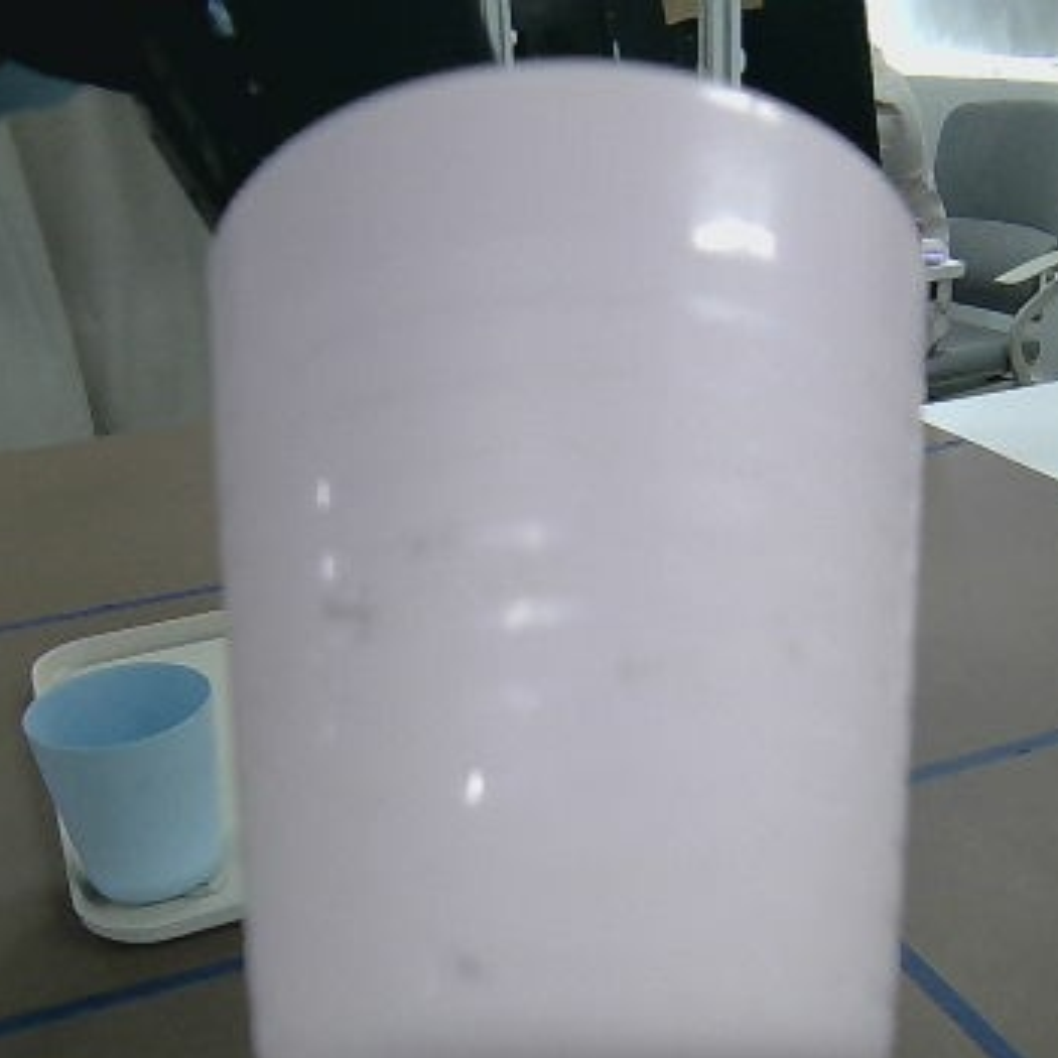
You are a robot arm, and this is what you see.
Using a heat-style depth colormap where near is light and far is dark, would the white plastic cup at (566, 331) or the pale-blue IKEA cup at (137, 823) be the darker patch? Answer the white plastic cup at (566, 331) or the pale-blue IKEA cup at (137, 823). the pale-blue IKEA cup
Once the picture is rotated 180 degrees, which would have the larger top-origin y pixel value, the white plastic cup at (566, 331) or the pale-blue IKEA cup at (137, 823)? the white plastic cup
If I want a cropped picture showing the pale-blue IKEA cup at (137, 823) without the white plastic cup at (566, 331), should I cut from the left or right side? right
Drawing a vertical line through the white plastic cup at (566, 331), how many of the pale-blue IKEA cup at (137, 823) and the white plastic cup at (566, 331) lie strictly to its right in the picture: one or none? none
